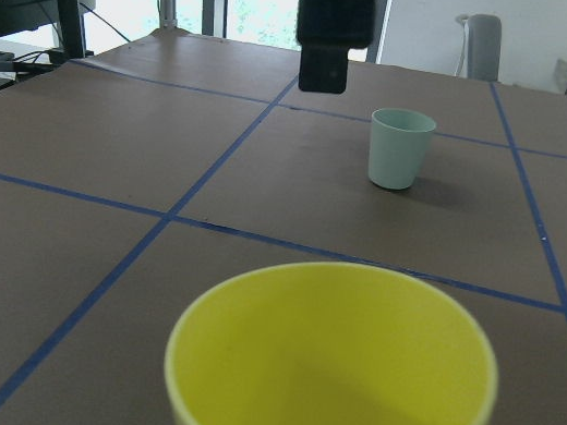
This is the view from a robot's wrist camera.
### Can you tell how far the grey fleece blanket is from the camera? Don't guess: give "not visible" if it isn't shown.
not visible

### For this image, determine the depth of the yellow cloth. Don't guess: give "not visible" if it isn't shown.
not visible

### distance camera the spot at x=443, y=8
about 81.2 in

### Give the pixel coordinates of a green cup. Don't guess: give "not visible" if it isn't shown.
x=400, y=147

